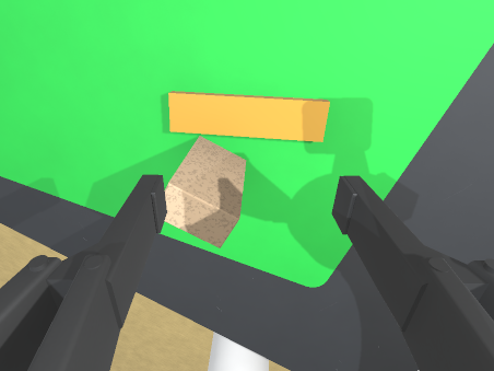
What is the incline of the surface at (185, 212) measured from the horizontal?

0°

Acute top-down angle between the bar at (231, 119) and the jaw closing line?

2°

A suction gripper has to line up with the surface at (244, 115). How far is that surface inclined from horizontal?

0°

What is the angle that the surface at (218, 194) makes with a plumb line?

0°

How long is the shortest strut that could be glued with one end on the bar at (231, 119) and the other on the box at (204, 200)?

0.5 centimetres

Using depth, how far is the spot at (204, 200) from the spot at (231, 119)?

9.0 centimetres

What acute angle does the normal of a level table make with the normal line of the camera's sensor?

27°

